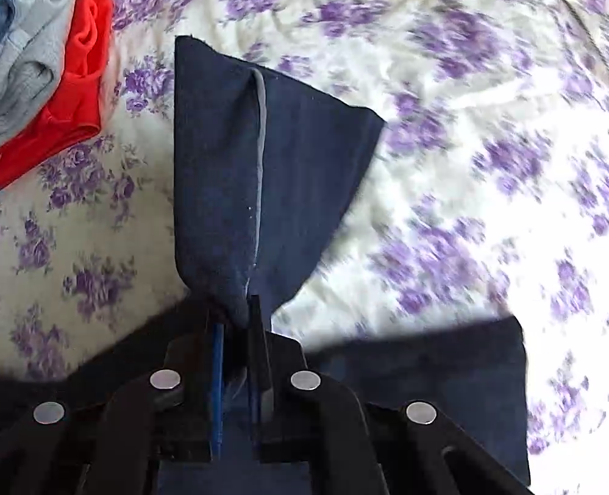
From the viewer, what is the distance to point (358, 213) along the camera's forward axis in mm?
266

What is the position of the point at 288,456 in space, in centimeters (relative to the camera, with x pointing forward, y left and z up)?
(7.1, 0.2, -4.4)

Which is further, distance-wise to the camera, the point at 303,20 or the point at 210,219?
the point at 303,20

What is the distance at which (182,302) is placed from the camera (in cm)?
26.8

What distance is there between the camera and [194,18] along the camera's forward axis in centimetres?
27.9

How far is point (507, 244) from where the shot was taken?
254 millimetres

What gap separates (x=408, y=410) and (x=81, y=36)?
353 millimetres

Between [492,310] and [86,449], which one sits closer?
[86,449]

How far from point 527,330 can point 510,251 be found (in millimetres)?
63

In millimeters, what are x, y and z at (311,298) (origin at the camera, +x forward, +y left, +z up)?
(268, -6, -36)

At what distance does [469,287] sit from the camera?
256mm

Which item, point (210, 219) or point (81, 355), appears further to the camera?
point (81, 355)

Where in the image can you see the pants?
(250, 163)

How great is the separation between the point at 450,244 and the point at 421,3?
0.203 metres

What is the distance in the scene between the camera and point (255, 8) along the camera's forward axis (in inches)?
10.83

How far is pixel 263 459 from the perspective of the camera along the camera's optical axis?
0.230 feet

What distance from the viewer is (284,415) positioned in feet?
0.245

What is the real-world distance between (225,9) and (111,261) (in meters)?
0.242
